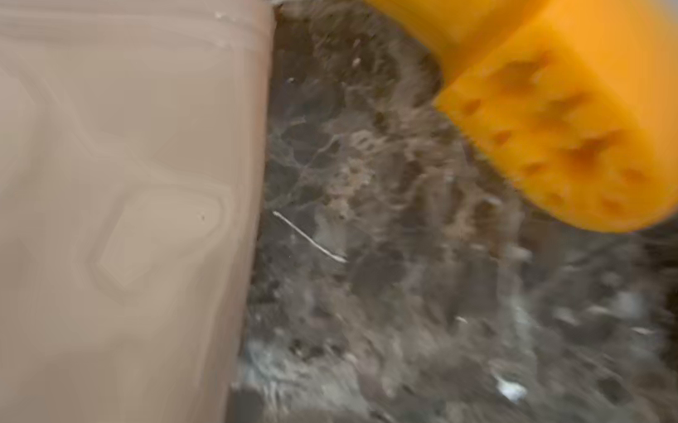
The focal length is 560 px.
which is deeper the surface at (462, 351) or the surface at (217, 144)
the surface at (462, 351)
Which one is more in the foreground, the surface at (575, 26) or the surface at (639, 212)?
the surface at (575, 26)
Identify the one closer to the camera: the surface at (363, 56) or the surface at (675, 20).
the surface at (675, 20)
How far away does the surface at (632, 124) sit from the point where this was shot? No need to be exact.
150 millimetres
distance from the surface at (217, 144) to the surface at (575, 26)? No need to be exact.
94 millimetres
